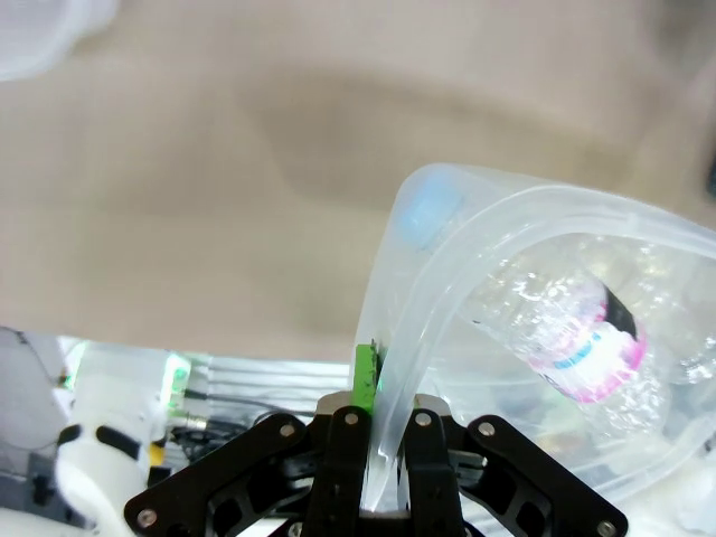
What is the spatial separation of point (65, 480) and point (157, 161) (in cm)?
34.6

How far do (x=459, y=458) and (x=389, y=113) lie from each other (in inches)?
9.45

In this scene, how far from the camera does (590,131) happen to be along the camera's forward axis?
0.306 metres

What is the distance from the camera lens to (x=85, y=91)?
0.722 ft

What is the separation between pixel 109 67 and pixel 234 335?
0.253 metres

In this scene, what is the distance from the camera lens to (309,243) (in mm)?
323

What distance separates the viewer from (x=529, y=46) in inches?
10.18

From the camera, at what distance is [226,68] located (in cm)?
23.7

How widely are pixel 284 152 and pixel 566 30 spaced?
0.806 ft

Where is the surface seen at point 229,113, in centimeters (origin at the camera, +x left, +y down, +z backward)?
(8.8, -11.1, -25.5)

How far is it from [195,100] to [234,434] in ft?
1.788

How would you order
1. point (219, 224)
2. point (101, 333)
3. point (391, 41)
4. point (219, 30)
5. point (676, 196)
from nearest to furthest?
1. point (219, 30)
2. point (391, 41)
3. point (219, 224)
4. point (101, 333)
5. point (676, 196)

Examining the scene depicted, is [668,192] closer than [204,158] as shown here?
No

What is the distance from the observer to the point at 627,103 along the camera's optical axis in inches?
11.62

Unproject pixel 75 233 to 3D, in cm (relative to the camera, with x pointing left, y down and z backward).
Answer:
(23.2, -3.4, -27.6)

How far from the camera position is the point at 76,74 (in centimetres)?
21.1

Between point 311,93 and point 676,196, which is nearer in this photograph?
point 311,93

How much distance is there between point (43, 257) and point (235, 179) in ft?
0.638

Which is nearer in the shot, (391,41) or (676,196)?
(391,41)

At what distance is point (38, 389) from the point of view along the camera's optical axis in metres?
1.439

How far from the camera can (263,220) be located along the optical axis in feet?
1.001

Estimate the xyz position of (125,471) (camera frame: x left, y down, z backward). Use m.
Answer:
(0.246, 0.209, -0.345)

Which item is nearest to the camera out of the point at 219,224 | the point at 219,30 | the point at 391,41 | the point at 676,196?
the point at 219,30
